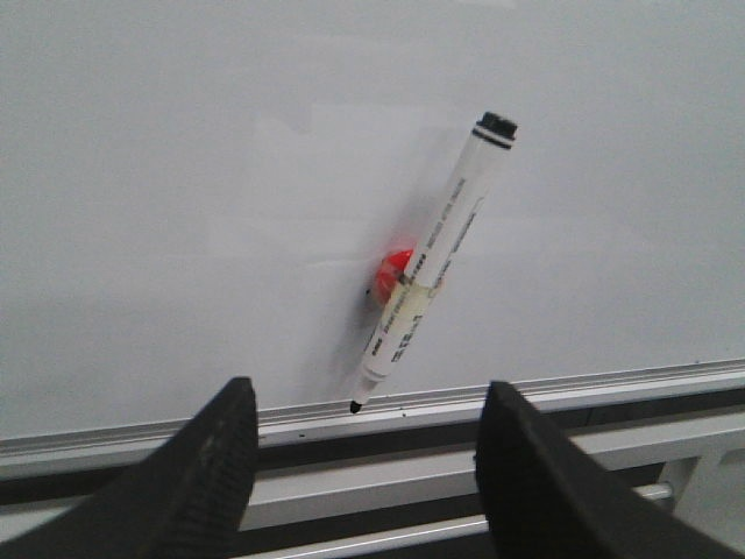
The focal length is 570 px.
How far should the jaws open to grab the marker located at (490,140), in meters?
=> approximately 0.014 meters
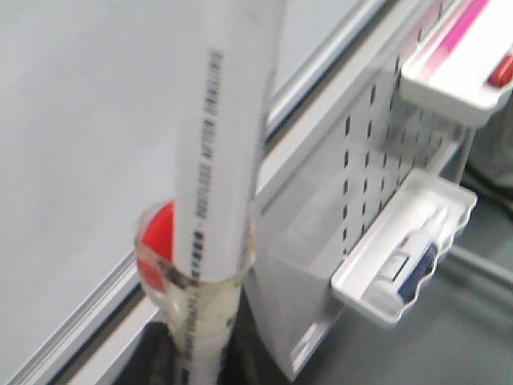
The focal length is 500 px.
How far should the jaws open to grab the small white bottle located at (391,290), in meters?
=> approximately 0.046 meters
